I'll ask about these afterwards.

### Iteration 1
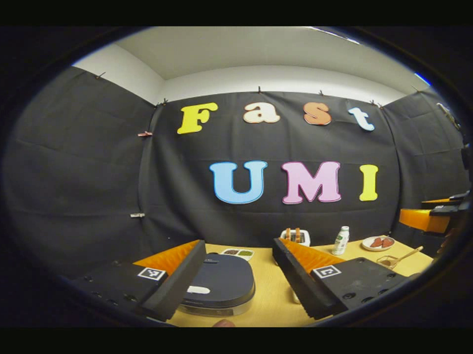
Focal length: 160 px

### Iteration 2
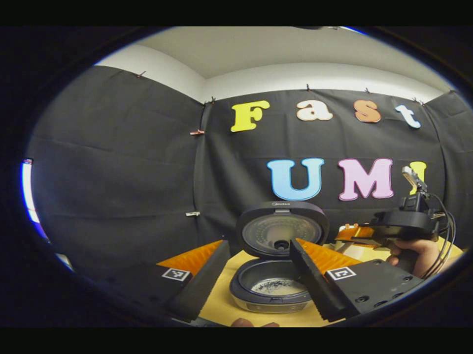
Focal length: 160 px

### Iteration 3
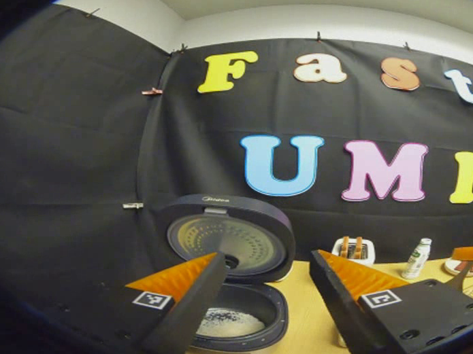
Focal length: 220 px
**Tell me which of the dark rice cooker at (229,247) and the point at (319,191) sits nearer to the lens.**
dark rice cooker at (229,247)

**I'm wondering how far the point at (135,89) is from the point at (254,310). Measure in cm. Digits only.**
114.6

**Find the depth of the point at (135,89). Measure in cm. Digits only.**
94.5

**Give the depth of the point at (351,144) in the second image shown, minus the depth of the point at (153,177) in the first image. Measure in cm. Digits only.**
-24.9

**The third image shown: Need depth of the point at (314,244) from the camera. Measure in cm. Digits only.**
85.3

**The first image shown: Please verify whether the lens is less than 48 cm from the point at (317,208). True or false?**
false

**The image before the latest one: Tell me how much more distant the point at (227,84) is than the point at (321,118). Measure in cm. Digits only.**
44.7

